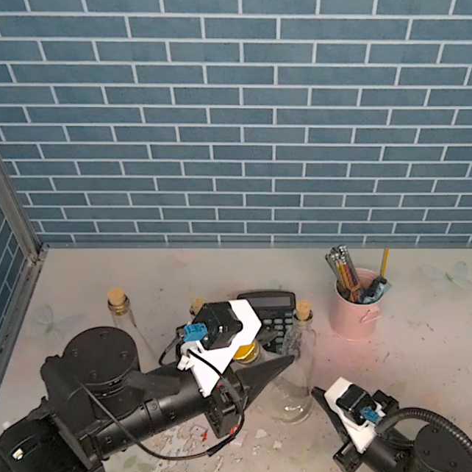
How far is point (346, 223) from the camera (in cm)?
122.0
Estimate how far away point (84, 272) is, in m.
1.19
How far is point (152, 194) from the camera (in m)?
1.16
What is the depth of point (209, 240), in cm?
126.9
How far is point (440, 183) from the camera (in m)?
1.14
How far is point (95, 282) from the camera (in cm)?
117.9
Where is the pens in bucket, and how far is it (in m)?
(338, 258), 0.972 m
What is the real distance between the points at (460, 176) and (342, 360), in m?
0.46
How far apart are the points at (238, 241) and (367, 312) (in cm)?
40.5
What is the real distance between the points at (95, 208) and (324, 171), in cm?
50.7
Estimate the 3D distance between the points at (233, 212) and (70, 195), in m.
0.35
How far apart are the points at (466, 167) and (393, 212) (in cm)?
17.7
